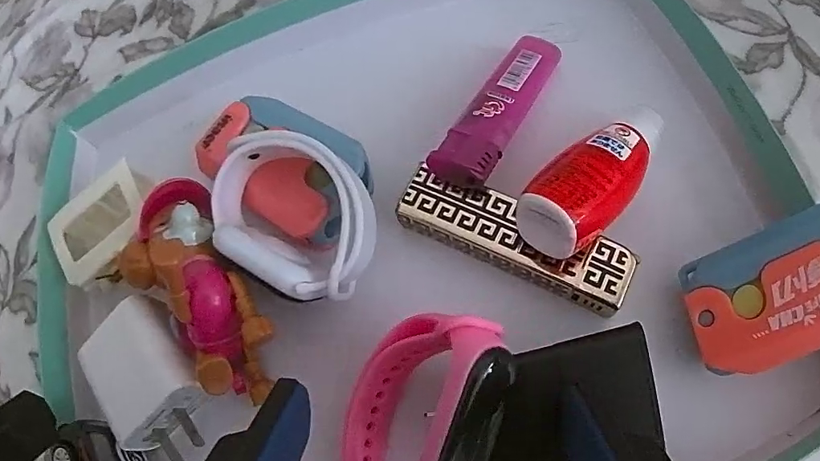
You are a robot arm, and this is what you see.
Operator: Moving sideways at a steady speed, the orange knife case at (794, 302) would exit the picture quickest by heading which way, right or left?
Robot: right
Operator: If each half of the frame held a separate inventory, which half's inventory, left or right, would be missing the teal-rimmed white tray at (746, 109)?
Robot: left
